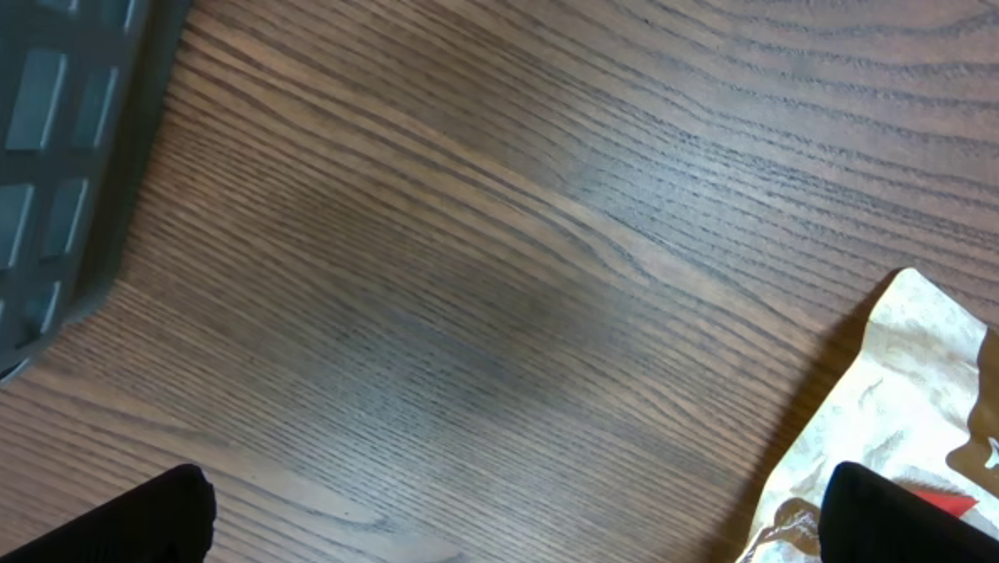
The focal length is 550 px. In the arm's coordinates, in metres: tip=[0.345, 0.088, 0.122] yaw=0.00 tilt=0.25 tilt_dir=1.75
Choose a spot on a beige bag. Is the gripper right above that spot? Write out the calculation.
Beige bag: at (924, 417)
Spot straight below the gripper: (512, 324)
Error right in the image ≈ 0.147 m
Error up in the image ≈ -0.025 m
Image right, in the arm's axes = (cos(yaw), sin(yaw)) = (cos(0.00), sin(0.00)) = (1.000, 0.000)
Image up, in the arm's axes = (-sin(yaw), cos(yaw)) = (0.000, 1.000)
Move = error right × image right + error up × image up = 0.147 × (1.000, 0.000) + (-0.025) × (0.000, 1.000) = (0.147, -0.025) m
Goal = tip + move = (0.345, 0.088) + (0.147, -0.025) = (0.492, 0.063) m
Distance to move = √(0.147² + (-0.025)²) = 0.149 m
Lined up (within 0.02 m)? 0.149 ≥ 0.02, so no
